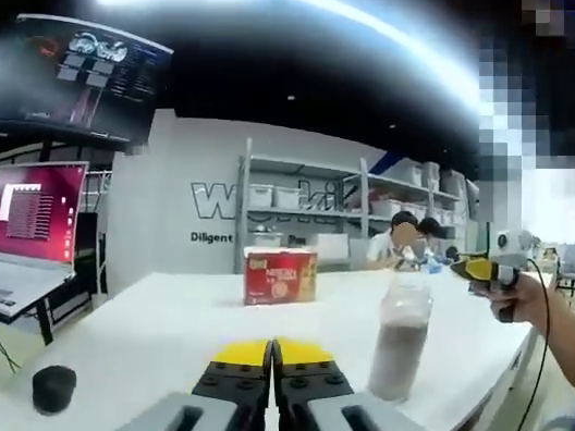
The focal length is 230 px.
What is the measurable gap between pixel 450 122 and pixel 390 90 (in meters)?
1.26

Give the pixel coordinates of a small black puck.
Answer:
[53,388]

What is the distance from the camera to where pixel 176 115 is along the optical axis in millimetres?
2650

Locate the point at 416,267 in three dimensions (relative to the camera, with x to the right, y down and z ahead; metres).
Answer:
(0.947, 0.359, 1.465)

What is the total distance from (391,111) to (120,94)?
312.8 centimetres

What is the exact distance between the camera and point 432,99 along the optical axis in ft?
7.42

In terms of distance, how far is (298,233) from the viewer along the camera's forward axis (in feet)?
10.21

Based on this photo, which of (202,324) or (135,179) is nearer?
(202,324)

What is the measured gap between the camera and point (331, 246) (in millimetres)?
2675

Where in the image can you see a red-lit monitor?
(32, 214)

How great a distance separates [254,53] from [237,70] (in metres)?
0.29

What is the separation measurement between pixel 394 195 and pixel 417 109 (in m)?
1.56

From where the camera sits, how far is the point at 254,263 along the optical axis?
2.270ft

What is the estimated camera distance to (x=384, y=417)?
0.135 ft

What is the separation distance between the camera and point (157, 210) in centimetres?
236.0

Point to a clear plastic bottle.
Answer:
(401, 337)

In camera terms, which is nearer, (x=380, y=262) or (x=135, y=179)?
(x=380, y=262)

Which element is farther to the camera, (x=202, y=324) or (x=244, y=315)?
(x=244, y=315)

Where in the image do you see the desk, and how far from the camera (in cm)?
[157, 329], 42.4 cm

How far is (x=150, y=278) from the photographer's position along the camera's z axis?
3.149 ft

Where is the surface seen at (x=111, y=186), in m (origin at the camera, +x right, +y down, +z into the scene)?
(-2.048, -0.384, 2.113)
